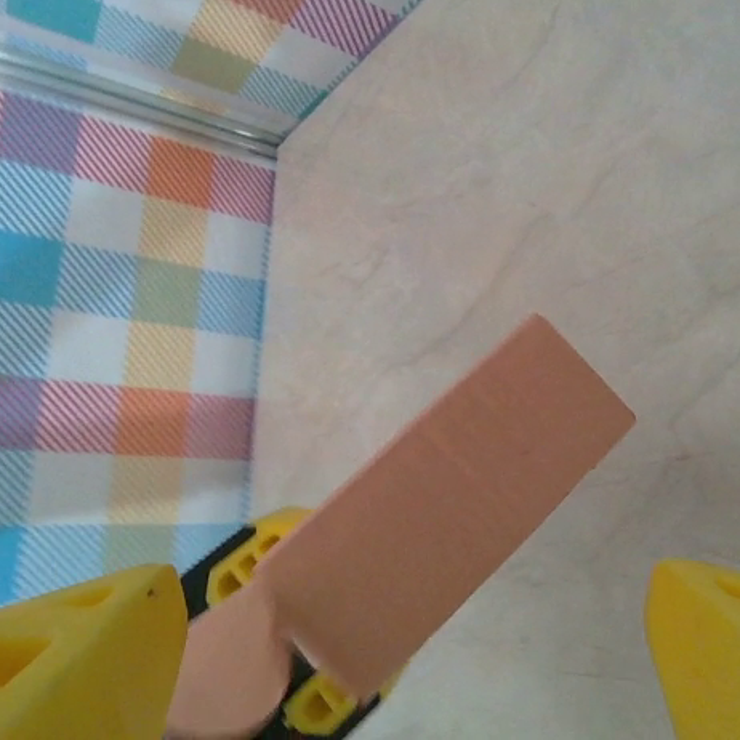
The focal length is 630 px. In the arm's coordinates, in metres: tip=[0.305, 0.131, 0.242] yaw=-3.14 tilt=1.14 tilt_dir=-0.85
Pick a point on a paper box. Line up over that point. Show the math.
Paper box: pixel (458, 500)
Going straight down, the gripper lands: right of the image
Gap right in the image ≈ -0.044 m
Gap up in the image ≈ 0.018 m
Image right, in the arm's axes = (cos(yaw), sin(yaw)) = (cos(-3.14), sin(-3.14)) = (-1.000, -0.002)
Image up, in the arm's axes = (-sin(yaw), cos(yaw)) = (0.002, -1.000)
Move = gap right · image right + gap up · image up = -0.044 · (-1.000, -0.002) + 0.018 · (0.002, -1.000) = (0.044, -0.018) m
Target = tip + move = (0.305, 0.131) + (0.044, -0.018) = (0.349, 0.113) m
Distance to move = √(0.044² + (-0.018)²) = 0.048 m
Lined up to begin with (within 0.02 m)? 0.048 ≥ 0.02, so no
